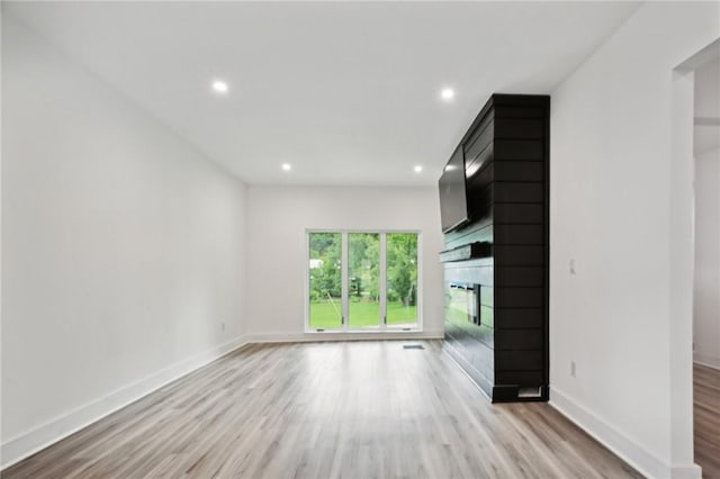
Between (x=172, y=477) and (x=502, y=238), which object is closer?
(x=172, y=477)

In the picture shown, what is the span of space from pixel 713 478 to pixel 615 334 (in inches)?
32.5

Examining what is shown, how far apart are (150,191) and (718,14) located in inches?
166

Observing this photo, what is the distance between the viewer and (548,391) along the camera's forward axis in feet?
10.5

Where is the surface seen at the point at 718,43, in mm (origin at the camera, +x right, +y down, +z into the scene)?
(1684, -923, 1751)

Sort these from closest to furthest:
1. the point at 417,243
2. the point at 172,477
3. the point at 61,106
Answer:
the point at 172,477 < the point at 61,106 < the point at 417,243

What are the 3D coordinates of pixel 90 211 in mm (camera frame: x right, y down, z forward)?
(-2059, -211, 2846)

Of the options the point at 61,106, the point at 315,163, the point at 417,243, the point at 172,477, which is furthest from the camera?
the point at 417,243

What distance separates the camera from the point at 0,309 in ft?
6.98

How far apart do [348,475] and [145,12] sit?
9.54 ft

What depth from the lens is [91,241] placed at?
2855 millimetres

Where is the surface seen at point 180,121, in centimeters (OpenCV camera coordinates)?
(-183, -120, 380)

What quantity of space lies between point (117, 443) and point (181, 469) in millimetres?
681

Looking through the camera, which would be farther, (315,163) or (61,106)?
(315,163)

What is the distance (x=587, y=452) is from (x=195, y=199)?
4.52m

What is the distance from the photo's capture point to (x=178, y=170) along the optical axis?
4191mm

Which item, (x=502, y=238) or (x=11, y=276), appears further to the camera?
(x=502, y=238)

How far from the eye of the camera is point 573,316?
2.84 m

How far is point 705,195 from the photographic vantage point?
4.64 meters

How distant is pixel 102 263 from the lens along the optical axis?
2969mm

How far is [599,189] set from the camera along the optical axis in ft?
8.42

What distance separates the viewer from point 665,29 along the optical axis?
6.54 ft

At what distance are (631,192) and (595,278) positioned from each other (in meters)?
0.64
